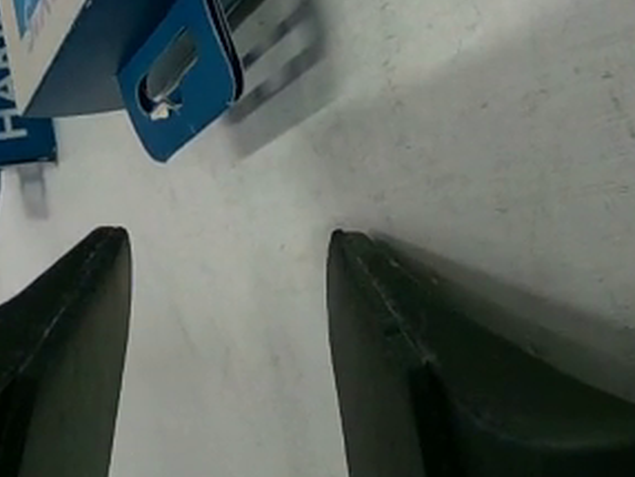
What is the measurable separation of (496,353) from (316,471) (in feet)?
0.322

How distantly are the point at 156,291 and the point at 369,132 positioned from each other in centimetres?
12.5

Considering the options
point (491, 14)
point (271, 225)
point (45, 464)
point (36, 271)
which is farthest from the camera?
point (36, 271)

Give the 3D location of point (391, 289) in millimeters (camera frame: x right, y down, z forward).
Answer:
(9, 6, 115)

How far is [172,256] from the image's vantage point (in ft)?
0.771

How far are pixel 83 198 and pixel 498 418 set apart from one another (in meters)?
0.249

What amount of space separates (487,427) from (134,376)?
0.756 feet

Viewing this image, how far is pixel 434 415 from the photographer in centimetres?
7.7

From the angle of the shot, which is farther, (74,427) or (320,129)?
(320,129)

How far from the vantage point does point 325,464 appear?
18.1 cm

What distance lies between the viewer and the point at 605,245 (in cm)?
10.7

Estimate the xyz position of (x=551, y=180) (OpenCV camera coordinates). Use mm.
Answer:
(29, -7, 112)

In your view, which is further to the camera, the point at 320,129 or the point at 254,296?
the point at 254,296

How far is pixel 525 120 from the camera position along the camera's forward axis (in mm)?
114

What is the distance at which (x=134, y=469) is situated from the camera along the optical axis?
306mm

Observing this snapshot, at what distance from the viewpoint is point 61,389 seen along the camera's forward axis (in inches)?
3.77

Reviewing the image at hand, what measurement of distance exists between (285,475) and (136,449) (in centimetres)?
11.5

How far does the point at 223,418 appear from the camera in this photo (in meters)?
0.224

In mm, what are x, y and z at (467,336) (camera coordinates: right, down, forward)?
(16, 10, 100)

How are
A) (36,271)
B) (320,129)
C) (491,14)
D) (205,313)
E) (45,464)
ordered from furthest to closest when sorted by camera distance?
(36,271)
(205,313)
(320,129)
(491,14)
(45,464)

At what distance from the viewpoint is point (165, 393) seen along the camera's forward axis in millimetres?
262

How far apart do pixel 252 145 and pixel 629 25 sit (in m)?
0.097
